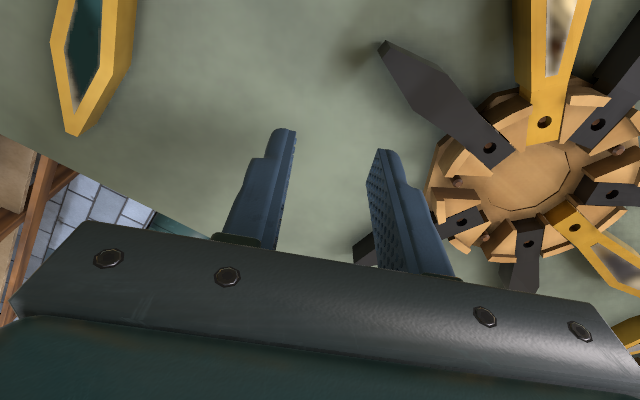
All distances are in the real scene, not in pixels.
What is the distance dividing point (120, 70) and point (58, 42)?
26 millimetres

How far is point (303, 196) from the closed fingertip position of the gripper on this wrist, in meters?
0.074

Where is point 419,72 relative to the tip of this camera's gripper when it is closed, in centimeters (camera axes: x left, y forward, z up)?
(-4.1, 0.3, 4.1)

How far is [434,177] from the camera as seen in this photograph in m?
0.203

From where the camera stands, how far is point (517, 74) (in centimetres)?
16.8

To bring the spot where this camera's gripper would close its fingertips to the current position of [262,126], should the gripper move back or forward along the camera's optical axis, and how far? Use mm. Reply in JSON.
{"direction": "forward", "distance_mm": 41}

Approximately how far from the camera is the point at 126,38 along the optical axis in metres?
0.159

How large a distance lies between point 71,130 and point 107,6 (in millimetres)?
72

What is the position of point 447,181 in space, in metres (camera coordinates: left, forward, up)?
(-0.080, 0.204, 0.012)

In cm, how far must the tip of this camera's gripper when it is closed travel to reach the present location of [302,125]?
4.9

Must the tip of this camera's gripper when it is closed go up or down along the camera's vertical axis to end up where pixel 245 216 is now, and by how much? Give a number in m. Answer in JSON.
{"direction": "down", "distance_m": 0.024}

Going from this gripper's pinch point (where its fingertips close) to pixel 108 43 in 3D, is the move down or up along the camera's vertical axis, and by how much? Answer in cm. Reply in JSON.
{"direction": "up", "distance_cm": 5.3}

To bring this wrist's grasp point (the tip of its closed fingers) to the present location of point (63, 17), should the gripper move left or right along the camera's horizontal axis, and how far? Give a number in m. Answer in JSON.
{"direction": "left", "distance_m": 0.120}

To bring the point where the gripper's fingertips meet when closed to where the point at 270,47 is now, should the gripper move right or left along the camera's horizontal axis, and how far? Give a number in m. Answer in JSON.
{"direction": "left", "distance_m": 0.031}

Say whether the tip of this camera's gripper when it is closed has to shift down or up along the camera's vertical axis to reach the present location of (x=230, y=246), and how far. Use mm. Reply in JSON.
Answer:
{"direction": "down", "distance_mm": 29}

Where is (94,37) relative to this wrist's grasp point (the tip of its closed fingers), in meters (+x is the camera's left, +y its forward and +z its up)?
(0.109, -0.003, 0.055)

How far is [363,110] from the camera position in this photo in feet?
0.606

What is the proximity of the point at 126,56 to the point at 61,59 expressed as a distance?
0.028 meters

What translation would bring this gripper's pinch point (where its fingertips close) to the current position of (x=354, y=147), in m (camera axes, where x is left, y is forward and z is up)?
(-0.015, 0.047, 0.013)

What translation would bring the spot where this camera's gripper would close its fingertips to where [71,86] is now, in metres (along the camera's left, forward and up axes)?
(0.130, 0.011, 0.037)
